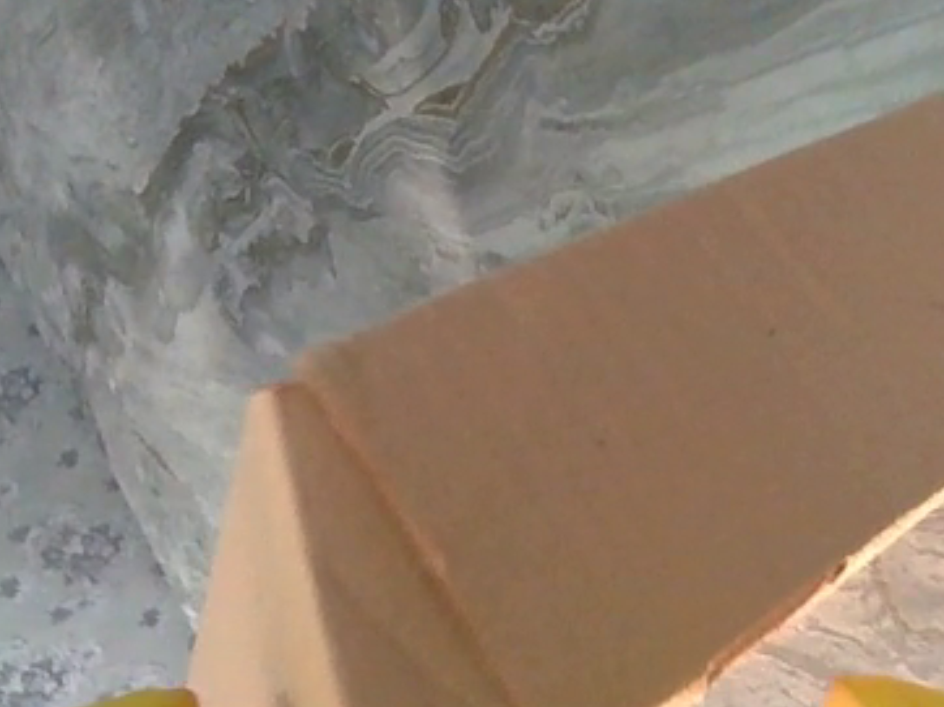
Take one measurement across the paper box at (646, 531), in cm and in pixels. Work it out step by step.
Physical span ≈ 4.2 cm
Opposite edges: (528, 265), (712, 680)
Span in the image = sqrt((712 - 528)^2 + (680 - 265)^2) = 454 px
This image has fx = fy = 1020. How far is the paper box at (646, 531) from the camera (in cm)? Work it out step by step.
Depth = focal length * physical span / span in the image = 1020 * 4.2 / 454 = 9.4 cm
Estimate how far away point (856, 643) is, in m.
0.191
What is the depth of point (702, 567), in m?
0.091
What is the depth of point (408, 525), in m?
0.085
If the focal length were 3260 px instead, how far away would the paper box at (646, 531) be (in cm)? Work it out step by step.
Depth = focal length * physical span / span in the image = 3260 * 4.2 / 454 = 30.2 cm
